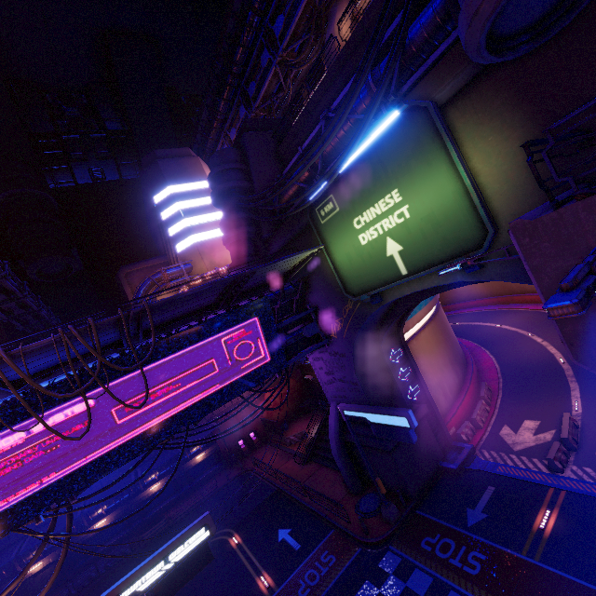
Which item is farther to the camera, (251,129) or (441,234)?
(251,129)

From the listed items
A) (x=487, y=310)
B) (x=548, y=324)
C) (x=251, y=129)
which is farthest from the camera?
(x=487, y=310)

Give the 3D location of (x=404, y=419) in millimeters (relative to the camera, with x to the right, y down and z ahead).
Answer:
(4914, 5601, 13734)

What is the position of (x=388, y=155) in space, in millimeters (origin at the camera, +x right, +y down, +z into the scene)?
(3473, -5432, 11398)

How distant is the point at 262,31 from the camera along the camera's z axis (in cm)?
3334

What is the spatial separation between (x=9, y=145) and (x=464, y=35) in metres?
69.2

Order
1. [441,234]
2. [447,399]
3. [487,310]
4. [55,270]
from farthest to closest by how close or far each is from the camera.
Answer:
[487,310]
[55,270]
[447,399]
[441,234]

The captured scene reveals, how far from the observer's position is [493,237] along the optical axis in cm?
973

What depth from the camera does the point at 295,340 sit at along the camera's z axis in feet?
59.6

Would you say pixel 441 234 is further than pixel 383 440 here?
No

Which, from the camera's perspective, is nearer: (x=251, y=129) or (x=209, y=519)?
(x=209, y=519)

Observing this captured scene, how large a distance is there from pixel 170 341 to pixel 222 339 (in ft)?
7.93

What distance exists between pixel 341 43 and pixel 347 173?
21.3 metres

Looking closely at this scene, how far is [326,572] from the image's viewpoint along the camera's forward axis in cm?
1630

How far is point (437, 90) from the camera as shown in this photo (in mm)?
9625

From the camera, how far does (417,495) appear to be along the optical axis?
18250mm

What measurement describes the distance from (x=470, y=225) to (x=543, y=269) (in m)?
5.37

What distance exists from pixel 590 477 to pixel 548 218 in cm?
1753

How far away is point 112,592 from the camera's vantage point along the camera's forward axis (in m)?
10.7

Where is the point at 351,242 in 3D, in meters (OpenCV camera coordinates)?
(2.59, -2.68, 14.39)

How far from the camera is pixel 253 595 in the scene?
1695 cm

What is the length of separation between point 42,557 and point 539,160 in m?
42.7

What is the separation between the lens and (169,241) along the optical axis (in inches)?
1695
